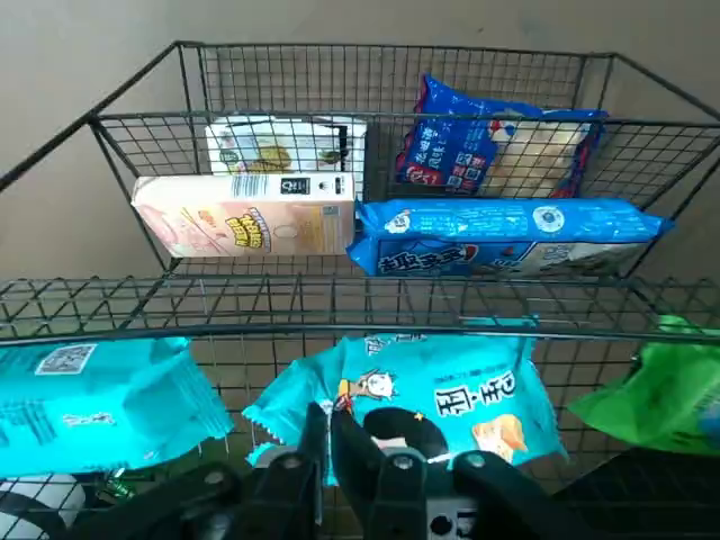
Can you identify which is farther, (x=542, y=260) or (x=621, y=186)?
(x=621, y=186)

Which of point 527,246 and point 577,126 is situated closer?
point 527,246

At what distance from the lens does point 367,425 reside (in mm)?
148

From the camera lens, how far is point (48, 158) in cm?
48.9

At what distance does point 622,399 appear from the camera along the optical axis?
16.2 cm

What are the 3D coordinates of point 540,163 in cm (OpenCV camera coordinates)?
(18.4, -11.1, 44.6)

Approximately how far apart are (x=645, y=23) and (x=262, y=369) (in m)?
0.604

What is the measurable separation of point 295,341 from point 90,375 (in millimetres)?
450

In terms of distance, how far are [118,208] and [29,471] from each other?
42.0 centimetres

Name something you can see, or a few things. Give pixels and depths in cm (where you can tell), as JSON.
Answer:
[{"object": "green bag", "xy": [664, 394], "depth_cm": 15.3}, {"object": "wire rack", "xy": [371, 304]}]

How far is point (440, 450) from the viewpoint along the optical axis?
0.148m

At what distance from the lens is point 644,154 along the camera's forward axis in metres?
0.480

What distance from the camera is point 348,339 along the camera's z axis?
0.176 metres

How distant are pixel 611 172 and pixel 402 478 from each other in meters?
0.500

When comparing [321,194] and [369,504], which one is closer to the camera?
[369,504]

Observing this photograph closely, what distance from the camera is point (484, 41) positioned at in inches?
17.26

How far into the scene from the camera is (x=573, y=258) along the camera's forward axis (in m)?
0.332

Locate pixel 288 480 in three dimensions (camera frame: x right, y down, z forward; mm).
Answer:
(-17, 48, 100)
